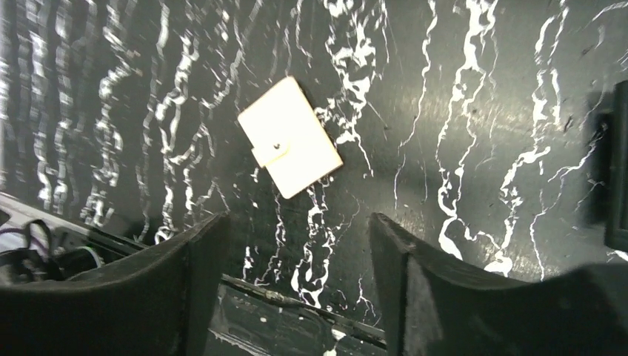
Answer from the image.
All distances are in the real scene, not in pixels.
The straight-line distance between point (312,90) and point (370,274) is two hundred millimetres.
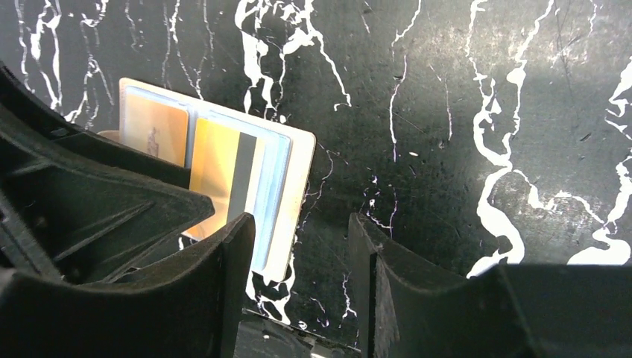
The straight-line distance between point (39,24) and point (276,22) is two hundred twenty-five millimetres.
